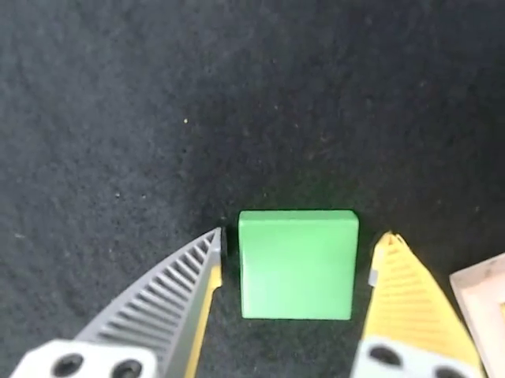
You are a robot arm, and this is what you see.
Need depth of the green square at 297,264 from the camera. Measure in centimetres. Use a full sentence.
In camera coordinates, the green square at 297,264 has a depth of 11.5 centimetres.

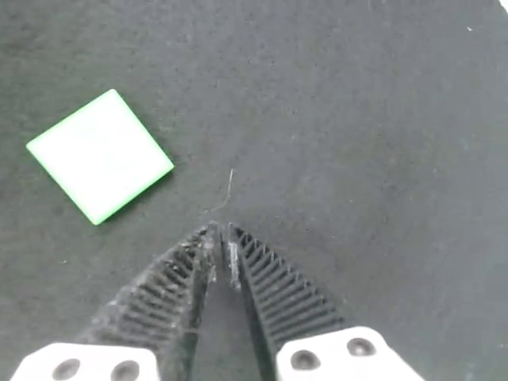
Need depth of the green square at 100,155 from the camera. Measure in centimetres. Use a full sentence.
In camera coordinates, the green square at 100,155 has a depth of 13.5 centimetres.

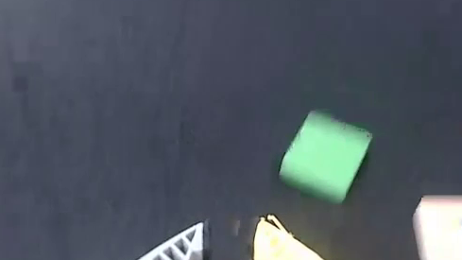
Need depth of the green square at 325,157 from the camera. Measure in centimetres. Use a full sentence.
In camera coordinates, the green square at 325,157 has a depth of 21.6 centimetres.

